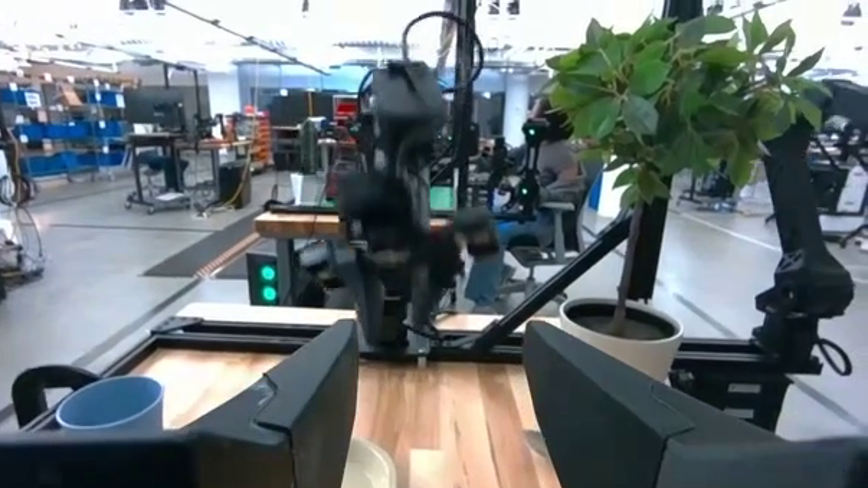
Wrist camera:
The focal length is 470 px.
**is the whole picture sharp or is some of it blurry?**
some of it is blurry

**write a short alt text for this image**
a gripper's view over a wooden tabletop with robot arms, a leafy potted plant and a blue cup in a busy workshop.

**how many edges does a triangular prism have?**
nine edges

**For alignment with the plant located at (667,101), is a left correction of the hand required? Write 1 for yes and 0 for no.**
0

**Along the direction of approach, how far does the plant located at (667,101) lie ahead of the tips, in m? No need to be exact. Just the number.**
0.35

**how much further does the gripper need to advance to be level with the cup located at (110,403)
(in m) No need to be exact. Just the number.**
0.26

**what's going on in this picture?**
black gripper jaws reach over a wooden table with a cup, a potted plant and robot arms around it, while someone sits in the big workspace behind.

